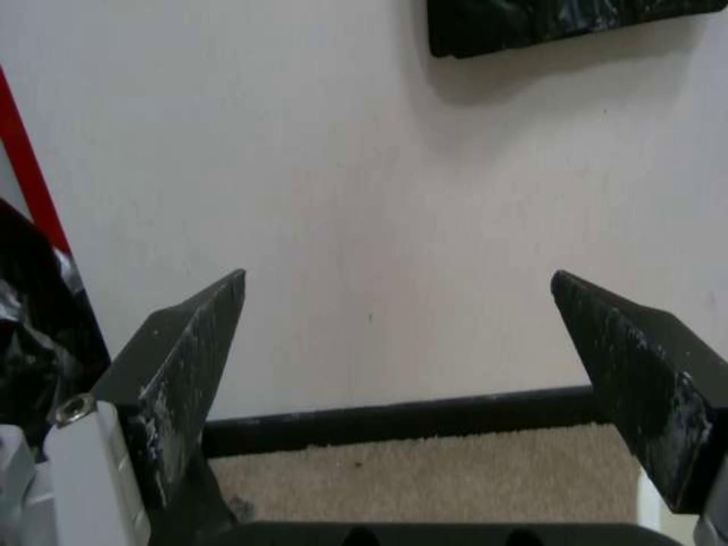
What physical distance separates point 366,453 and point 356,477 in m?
0.035

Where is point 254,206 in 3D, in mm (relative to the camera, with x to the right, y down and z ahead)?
(-126, -60, 424)

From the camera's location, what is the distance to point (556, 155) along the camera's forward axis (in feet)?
1.334

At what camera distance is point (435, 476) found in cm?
52.3

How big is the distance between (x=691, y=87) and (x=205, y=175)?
0.522m

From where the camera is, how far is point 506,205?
42.6cm

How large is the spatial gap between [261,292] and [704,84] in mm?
515

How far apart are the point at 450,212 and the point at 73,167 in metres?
0.428

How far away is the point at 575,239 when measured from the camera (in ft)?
1.449

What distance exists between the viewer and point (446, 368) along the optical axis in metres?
0.508

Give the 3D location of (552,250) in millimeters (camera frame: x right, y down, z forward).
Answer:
(227, -23, 447)

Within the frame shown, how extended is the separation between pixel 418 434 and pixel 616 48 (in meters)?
0.432

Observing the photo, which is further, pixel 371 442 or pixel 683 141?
pixel 371 442

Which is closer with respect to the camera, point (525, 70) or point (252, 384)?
point (525, 70)

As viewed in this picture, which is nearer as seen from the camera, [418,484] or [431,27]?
[431,27]

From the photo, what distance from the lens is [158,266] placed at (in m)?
0.454

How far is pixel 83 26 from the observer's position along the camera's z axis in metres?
0.364

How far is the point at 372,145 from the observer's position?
1.310 ft

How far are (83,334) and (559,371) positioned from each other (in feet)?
2.125

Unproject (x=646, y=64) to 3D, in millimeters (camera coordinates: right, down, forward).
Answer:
(289, -163, 375)

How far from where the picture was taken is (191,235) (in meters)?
0.438
